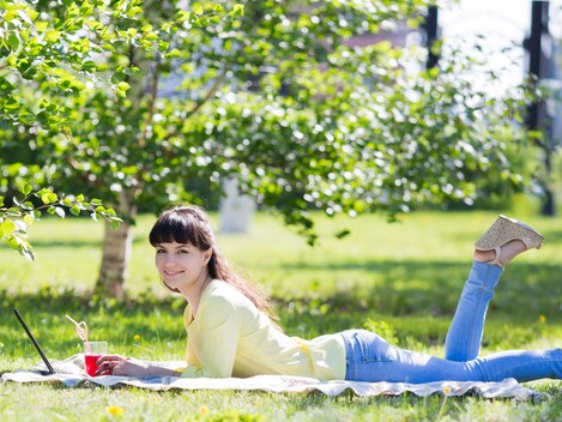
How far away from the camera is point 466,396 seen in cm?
695

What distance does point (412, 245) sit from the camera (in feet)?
83.3

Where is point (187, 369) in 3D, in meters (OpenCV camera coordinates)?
(-0.35, 0.60, 7.35)

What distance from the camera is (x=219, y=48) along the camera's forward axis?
12.3 meters

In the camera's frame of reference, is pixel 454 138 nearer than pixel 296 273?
Yes

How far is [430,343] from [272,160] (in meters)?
1.96

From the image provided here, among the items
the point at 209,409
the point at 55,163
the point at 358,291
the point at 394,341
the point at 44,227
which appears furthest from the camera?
the point at 44,227

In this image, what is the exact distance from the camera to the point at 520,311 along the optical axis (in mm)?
13783

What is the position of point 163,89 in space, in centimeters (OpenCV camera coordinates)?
(-80, -83, 1334)

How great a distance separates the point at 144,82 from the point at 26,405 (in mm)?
6185

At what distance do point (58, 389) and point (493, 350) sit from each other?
12.1 feet

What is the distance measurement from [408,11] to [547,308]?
3.02 m

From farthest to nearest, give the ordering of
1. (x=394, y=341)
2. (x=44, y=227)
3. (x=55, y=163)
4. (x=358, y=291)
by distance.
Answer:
(x=44, y=227) → (x=358, y=291) → (x=55, y=163) → (x=394, y=341)

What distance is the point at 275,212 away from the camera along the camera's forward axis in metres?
12.9

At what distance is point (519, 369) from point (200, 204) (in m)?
4.52

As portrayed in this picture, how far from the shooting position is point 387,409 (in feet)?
20.8

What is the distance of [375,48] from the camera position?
12490 millimetres

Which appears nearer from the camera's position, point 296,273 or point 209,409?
point 209,409

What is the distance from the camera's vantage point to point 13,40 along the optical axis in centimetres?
653

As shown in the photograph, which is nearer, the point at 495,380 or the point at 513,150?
the point at 495,380

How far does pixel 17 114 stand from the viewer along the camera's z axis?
25.5ft

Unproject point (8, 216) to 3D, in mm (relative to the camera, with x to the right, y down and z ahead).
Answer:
(-968, 19, 6954)

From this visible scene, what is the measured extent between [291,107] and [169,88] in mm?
2403
